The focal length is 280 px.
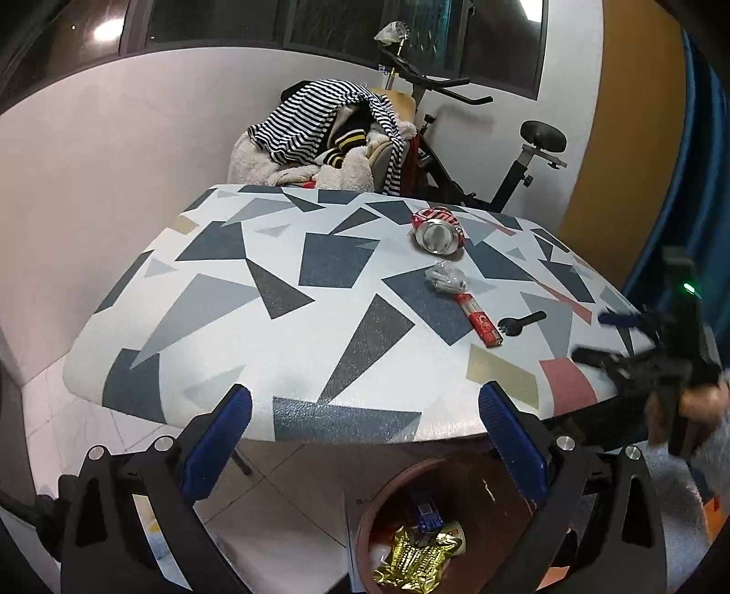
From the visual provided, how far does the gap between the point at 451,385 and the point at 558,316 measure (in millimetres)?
241

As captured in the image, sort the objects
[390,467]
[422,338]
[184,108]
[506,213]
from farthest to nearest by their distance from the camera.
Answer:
[506,213], [184,108], [390,467], [422,338]

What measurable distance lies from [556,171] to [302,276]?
1347 millimetres

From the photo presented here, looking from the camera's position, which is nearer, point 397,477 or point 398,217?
point 397,477

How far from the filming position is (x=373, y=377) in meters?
0.239

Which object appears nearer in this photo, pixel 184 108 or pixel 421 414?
pixel 421 414

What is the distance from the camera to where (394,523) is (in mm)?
393

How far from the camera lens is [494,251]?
486 mm

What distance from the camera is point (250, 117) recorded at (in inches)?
35.68

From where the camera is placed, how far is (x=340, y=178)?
0.767 meters

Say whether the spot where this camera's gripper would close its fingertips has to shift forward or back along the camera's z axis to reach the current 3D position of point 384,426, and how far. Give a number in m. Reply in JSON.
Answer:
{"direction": "forward", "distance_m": 0.075}

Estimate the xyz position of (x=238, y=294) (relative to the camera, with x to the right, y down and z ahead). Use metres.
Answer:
(-0.142, -0.011, 0.300)

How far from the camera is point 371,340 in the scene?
0.273m

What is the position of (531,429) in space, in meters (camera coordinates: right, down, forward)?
(0.056, 0.042, 0.074)

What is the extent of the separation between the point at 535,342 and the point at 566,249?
1.582 feet

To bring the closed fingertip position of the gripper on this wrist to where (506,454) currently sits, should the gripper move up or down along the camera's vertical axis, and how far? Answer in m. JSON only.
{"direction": "down", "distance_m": 0.019}

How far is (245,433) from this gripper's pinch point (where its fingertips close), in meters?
0.125

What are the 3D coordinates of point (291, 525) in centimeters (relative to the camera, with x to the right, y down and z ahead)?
(-15.8, 49.5, 46.8)

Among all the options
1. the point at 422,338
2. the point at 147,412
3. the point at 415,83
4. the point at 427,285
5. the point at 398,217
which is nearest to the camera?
the point at 147,412

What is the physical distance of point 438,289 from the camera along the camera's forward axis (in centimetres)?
33.8

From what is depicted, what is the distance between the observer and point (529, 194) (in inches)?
45.10

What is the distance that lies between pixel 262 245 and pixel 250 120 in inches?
35.59

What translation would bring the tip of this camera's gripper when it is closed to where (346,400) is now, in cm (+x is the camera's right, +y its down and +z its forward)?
(-1.2, 4.3, 8.7)

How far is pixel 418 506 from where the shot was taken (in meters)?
0.357

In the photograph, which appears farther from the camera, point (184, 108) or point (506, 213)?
point (506, 213)

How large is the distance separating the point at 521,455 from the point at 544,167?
145.8 cm

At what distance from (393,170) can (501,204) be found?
544 mm
